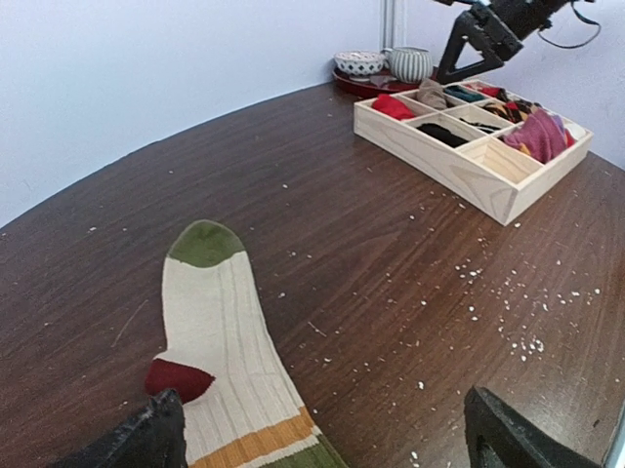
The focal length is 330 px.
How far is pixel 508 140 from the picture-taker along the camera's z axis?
35.6 centimetres

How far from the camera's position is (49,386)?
19.6 cm

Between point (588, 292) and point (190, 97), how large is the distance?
65.6 centimetres

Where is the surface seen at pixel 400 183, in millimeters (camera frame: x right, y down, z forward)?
(95, -71, 380)

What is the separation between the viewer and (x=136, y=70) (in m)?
0.431

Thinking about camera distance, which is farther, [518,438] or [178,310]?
[178,310]

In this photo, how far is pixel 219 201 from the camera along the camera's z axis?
36.8cm

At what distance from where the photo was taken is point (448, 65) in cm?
30.0

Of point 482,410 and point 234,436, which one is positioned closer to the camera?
point 482,410

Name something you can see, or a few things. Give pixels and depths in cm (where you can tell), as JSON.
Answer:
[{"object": "cup", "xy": [410, 63], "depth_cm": 63.4}, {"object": "red dish", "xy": [371, 86]}, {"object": "bowl", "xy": [359, 63], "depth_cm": 63.3}, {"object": "table", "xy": [508, 302], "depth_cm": 25.1}]

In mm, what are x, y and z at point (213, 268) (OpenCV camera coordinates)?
(-95, 22, 277)

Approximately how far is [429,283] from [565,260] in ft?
0.545

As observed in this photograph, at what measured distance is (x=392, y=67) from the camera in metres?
0.666

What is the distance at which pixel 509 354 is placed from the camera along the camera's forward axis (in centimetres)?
21.6

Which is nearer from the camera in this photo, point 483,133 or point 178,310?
point 178,310

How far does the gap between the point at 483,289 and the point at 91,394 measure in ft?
1.119

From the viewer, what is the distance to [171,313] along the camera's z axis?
24.0cm

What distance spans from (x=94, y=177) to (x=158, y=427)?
51.0cm
